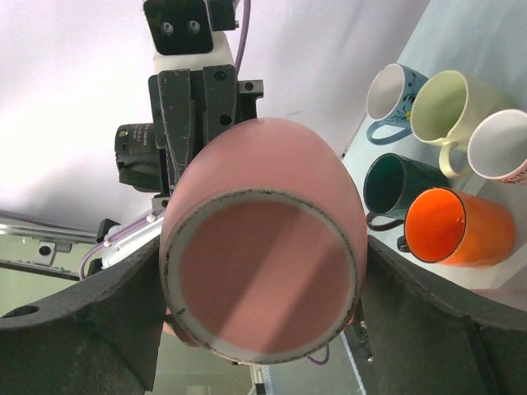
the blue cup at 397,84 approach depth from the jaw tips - 35 centimeters
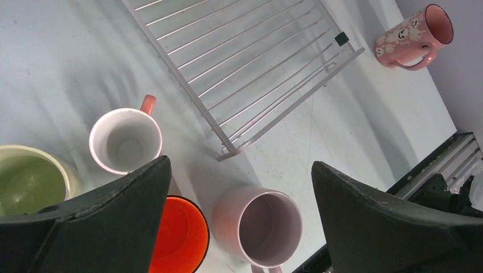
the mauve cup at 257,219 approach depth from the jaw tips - 6 centimeters
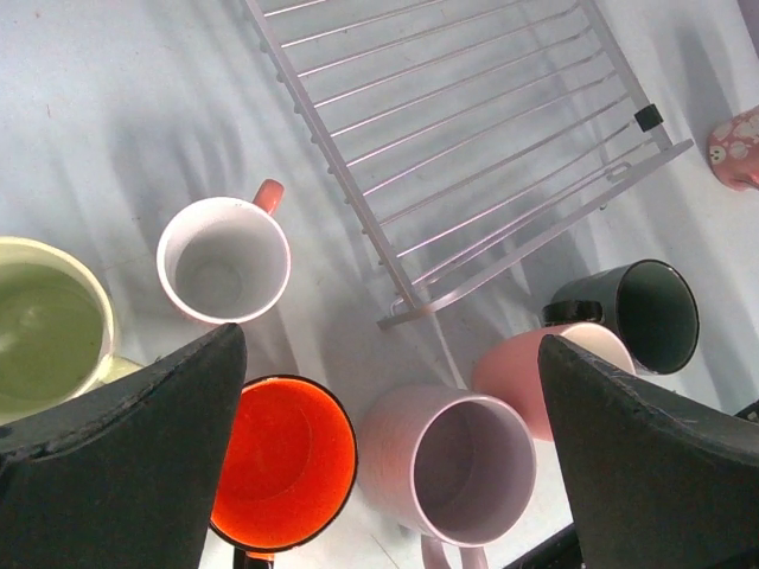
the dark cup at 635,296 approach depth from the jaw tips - 19 centimeters
